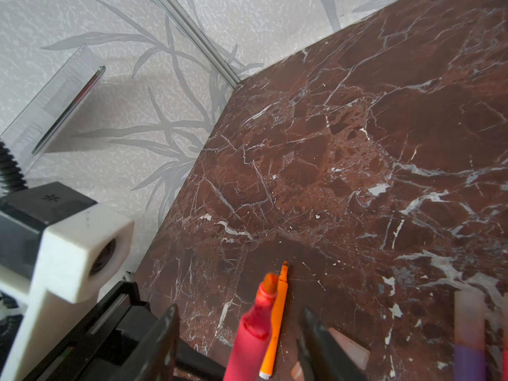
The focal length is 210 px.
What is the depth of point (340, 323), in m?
0.220
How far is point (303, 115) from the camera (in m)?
0.426
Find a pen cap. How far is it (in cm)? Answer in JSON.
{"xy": [470, 307], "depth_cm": 16.1}
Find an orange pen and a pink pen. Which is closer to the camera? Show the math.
Orange pen: pixel (269, 365), depth ≈ 23.9 cm
Pink pen: pixel (252, 339), depth ≈ 9.1 cm
Compare the depths: 9.1 < 23.9
Closer to the camera: pink pen
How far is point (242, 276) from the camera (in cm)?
34.0
